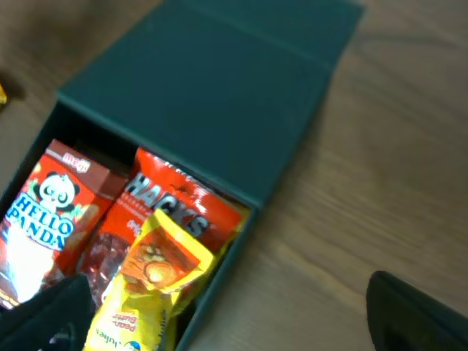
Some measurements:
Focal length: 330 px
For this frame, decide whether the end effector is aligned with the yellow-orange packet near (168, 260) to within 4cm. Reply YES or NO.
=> NO
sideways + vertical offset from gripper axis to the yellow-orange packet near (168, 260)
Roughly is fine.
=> Move 4cm to the left and 9cm down.
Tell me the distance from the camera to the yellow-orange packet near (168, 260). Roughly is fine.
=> The yellow-orange packet near (168, 260) sits about 24cm away.
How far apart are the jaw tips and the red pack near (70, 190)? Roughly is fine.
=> My estimate: 21cm.
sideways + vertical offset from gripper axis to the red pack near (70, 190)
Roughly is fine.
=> Move the gripper 13cm to the left and 5cm down.
